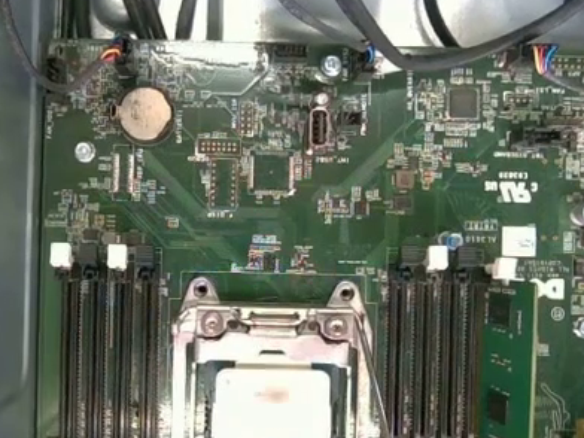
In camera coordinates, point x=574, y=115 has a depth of 241 millimeters.
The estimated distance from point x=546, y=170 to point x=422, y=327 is 78 millimeters.
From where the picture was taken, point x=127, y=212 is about 224 millimeters away.
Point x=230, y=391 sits 215 millimeters from the camera.
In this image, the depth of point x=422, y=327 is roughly 228 millimeters.
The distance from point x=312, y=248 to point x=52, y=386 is 113 millimeters.
